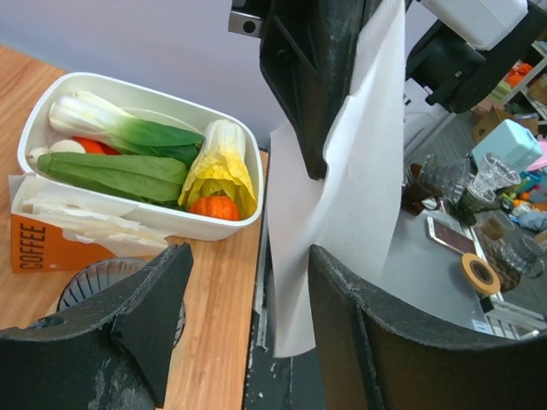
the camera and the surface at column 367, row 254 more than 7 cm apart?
yep
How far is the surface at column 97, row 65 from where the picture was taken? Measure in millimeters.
around 773 mm
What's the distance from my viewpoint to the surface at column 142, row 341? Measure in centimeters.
around 8.6 cm
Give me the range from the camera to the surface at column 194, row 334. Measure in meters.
around 0.491 m
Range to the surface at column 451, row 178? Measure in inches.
around 33.1 in
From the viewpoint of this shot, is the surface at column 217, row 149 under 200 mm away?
nope
